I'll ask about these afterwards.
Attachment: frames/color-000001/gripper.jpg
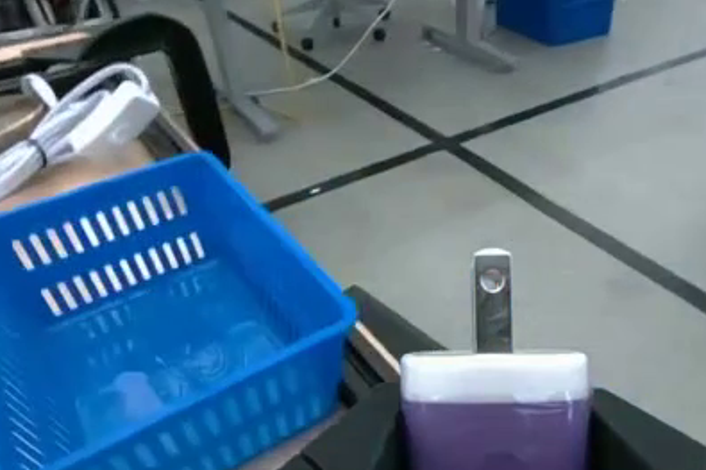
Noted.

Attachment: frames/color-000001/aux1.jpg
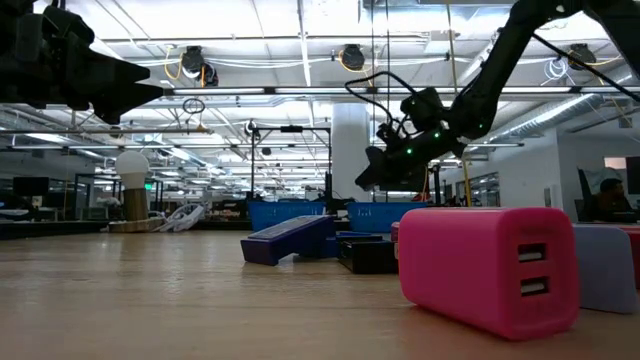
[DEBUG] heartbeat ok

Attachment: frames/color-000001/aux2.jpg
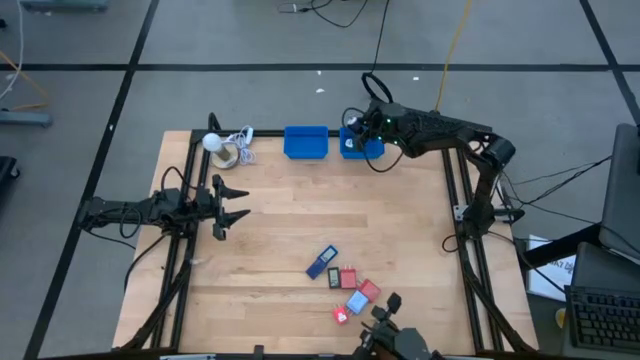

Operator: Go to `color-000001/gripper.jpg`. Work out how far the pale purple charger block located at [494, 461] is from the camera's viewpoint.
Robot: 0.082 meters
